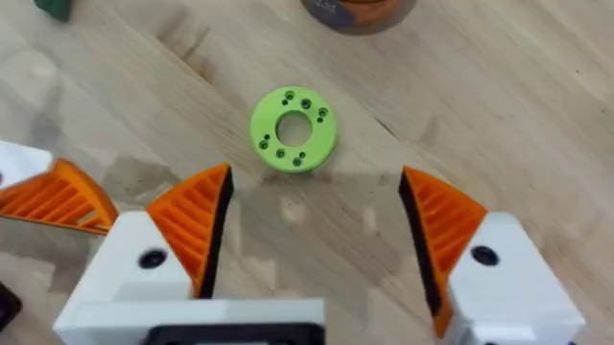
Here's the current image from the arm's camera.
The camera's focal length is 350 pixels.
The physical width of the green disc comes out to 87 millimetres.
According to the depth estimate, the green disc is 359 millimetres from the camera.
